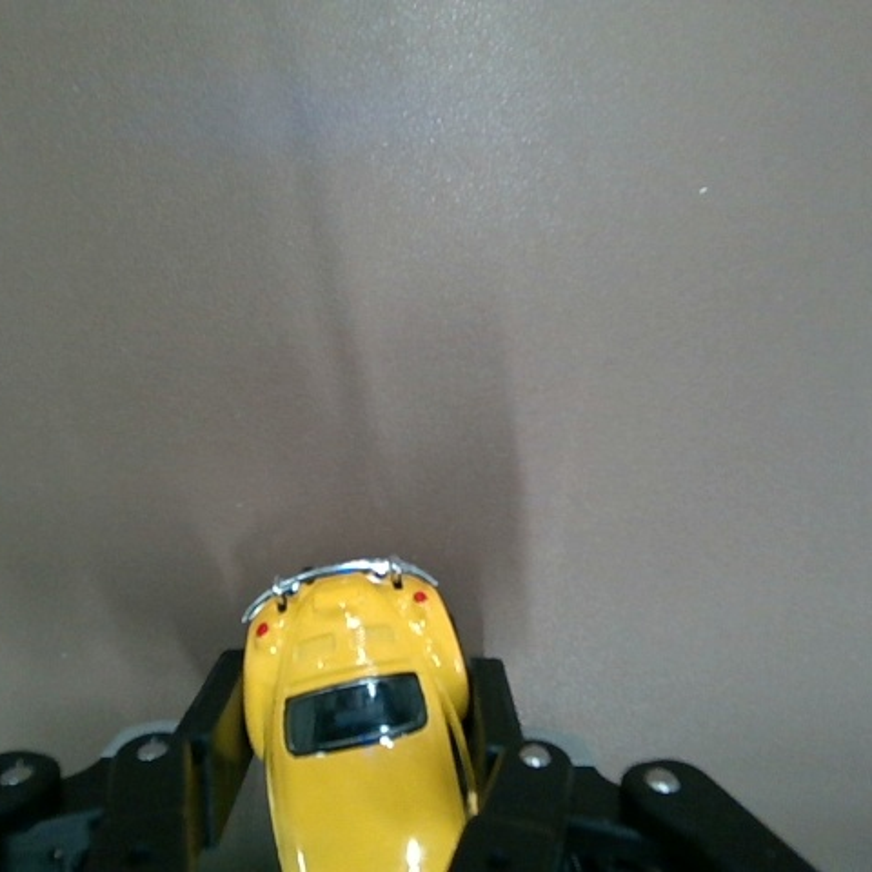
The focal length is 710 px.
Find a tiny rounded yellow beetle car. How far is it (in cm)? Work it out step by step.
Pixel: (355, 663)
Opposite edges: (245, 724), (466, 710)
Size in the image = sqrt((466 - 245)^2 + (724 - 710)^2) = 221 px
True size: about 4.3 cm
Depth = focal length * true size / size in the image = 710 * 4.3 / 221 = 13.8 cm
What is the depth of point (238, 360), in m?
0.153
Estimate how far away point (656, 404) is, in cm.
16.0
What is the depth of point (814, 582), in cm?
16.6
